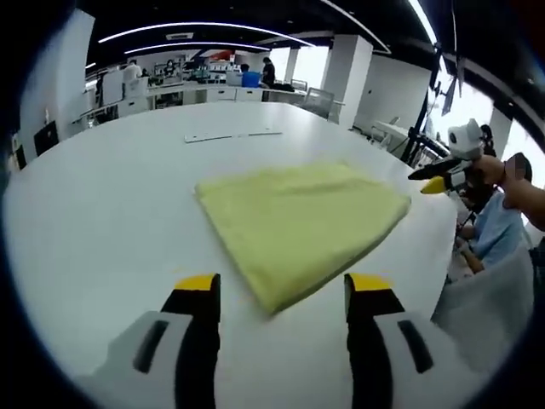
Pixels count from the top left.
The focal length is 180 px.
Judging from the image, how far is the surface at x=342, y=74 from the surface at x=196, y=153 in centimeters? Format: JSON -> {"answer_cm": 471.4}
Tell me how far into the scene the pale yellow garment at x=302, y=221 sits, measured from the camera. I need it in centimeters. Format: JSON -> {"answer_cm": 24.8}
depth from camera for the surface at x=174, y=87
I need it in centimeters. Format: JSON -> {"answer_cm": 202.7}
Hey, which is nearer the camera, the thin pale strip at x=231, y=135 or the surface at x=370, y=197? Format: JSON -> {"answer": "surface at x=370, y=197"}
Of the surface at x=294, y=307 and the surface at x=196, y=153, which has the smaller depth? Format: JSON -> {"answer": "surface at x=294, y=307"}
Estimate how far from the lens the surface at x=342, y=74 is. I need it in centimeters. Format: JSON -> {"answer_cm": 349.5}
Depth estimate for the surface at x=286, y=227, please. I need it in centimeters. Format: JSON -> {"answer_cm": 23.4}
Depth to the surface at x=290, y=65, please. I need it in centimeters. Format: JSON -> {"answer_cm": 507.5}
